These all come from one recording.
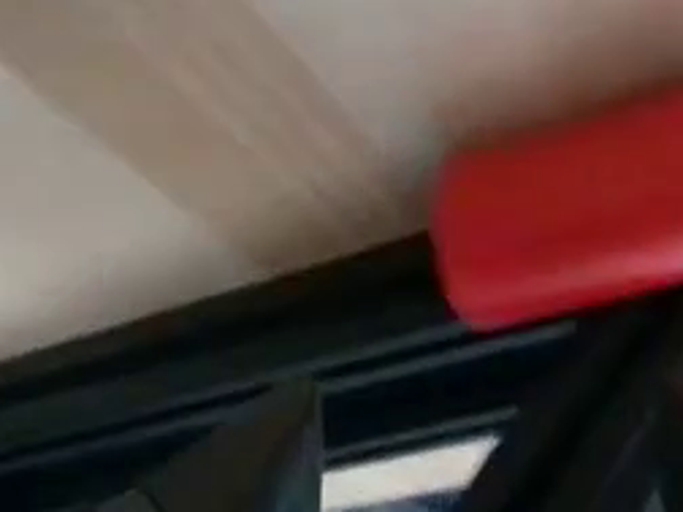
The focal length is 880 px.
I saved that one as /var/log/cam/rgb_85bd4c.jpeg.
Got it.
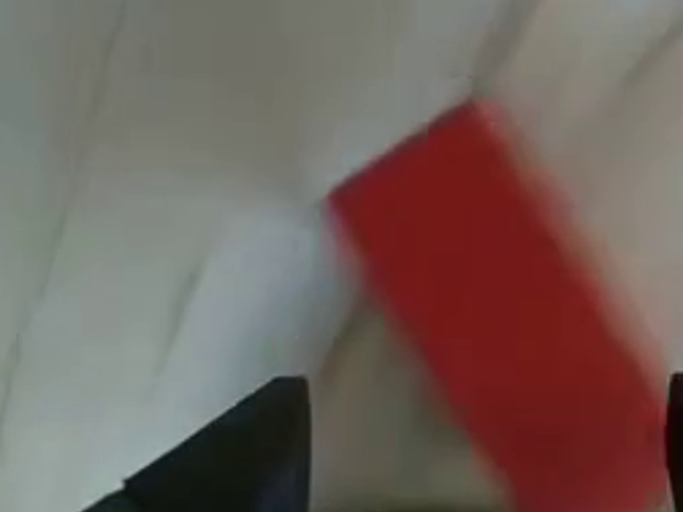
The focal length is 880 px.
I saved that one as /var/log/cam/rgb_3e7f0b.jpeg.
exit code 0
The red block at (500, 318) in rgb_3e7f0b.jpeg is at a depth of 0.13 m.
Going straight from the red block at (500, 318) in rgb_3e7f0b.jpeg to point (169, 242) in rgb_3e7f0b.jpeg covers 0.05 m.
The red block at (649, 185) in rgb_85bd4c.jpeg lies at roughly 0.13 m from the camera.
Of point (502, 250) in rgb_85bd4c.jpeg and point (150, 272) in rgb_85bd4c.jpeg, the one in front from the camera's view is point (502, 250) in rgb_85bd4c.jpeg.
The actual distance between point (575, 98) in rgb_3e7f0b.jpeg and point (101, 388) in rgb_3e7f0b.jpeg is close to 0.09 m.
